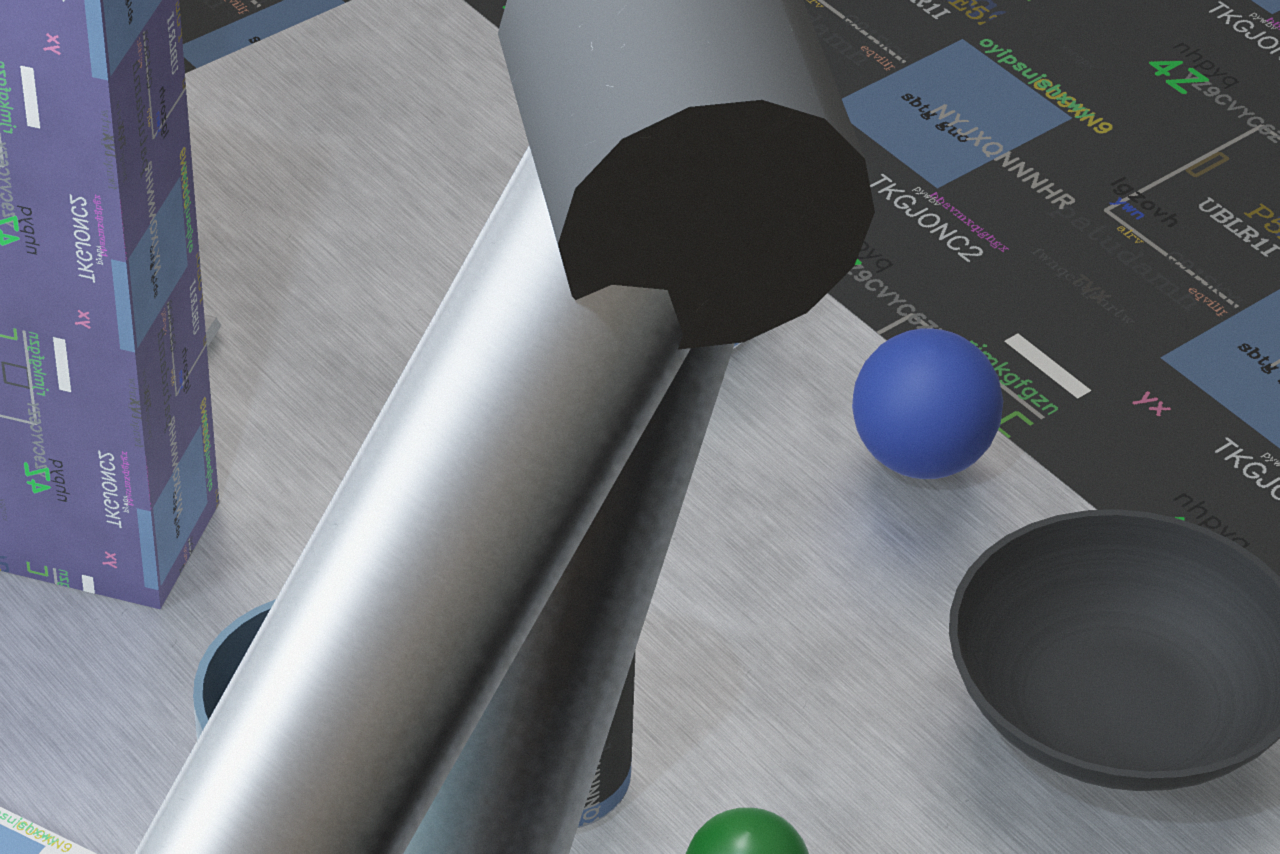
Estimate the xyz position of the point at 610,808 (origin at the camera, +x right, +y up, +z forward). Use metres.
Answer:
(-0.010, -0.131, 1.210)

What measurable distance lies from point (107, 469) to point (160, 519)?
0.03 m

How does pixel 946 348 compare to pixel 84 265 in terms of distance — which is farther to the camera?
pixel 946 348

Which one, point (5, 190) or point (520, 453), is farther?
point (5, 190)

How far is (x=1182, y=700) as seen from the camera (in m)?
1.26

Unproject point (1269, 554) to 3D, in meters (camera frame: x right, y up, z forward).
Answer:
(0.393, -0.080, 2.199)

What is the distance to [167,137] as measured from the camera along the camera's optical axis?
3.866 feet

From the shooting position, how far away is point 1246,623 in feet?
4.15

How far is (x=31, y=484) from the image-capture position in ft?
4.12

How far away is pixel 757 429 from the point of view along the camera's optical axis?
1.36 metres

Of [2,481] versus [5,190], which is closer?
[5,190]

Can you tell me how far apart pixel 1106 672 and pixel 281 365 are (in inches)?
13.64

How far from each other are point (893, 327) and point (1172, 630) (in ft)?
3.53

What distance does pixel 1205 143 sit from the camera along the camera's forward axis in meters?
2.50

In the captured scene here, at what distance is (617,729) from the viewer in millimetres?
1185

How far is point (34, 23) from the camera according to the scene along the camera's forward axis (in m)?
1.11

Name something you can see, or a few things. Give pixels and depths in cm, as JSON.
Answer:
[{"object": "bowl", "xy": [1123, 648], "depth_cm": 127.4}]

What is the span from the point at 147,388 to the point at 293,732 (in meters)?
0.54
